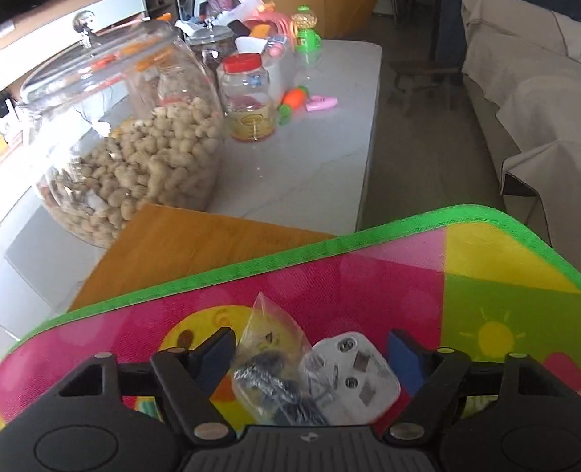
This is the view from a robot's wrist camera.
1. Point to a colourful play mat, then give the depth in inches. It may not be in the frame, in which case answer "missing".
(505, 293), 6.9 inches
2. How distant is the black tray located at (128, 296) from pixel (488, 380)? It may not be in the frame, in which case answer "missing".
missing
